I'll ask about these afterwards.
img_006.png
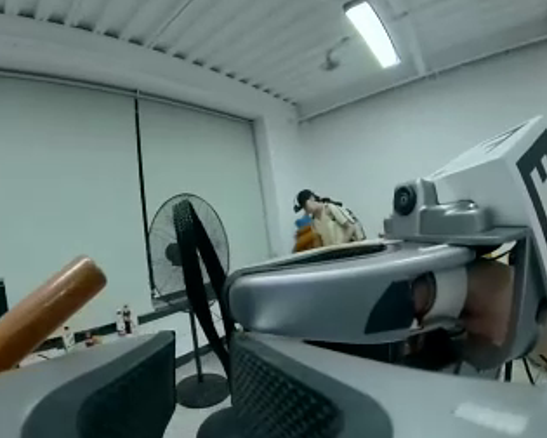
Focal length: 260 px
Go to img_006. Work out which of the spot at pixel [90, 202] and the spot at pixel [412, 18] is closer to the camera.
It's the spot at pixel [90, 202].
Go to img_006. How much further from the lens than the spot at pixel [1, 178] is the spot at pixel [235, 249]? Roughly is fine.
Depth difference is 1.7 m.
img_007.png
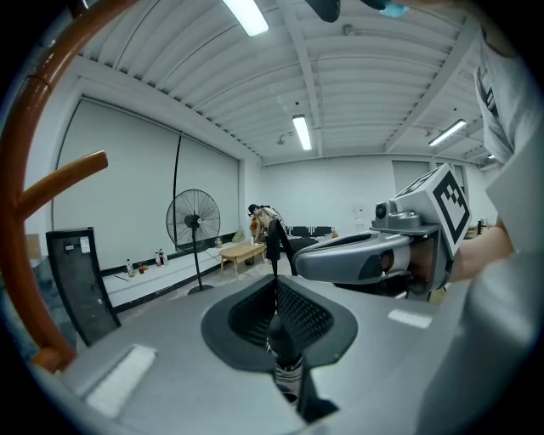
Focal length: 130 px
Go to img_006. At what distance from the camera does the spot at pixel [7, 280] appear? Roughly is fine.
Roughly 1.1 m.
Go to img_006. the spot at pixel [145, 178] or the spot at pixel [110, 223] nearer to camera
The spot at pixel [110, 223], it seems.
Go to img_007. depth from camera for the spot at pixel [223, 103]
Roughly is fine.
About 1.6 m from the camera.
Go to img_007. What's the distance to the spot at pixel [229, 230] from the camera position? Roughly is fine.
2.9 m from the camera.
